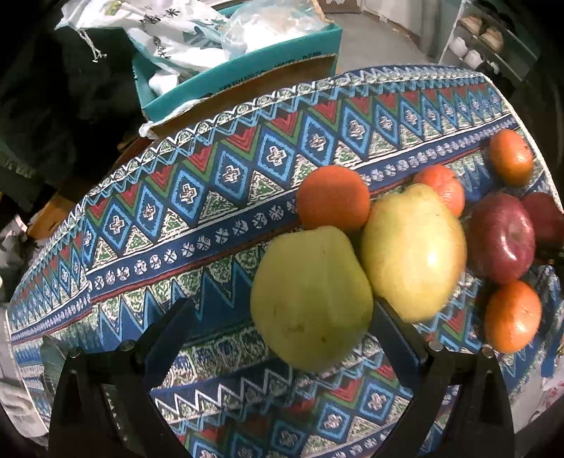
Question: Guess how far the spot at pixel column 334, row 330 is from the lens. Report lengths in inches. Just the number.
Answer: 3.3

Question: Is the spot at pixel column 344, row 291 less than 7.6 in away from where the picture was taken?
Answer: yep

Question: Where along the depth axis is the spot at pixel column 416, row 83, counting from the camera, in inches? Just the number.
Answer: 6.1

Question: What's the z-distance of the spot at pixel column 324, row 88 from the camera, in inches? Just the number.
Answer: 5.8

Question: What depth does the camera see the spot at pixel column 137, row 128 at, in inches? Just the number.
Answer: 19.0

